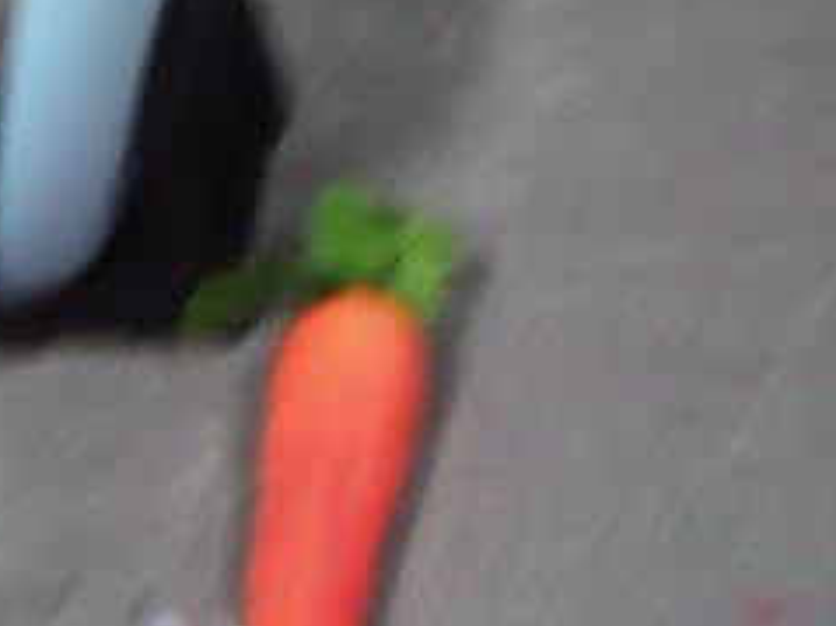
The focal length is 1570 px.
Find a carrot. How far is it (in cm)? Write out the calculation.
Location: (348, 393)
Edges: (256, 475), (396, 506)
Apparent size = sqrt((396 - 256)**2 + (506 - 475)**2) = 143 px
Physical size ~ 3.7 cm
Distance from the camera = focal length * physical size / apparent size = 1570 * 3.7 / 143 = 40.6 cm
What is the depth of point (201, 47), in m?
0.472
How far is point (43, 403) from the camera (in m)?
0.494
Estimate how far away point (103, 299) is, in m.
0.491
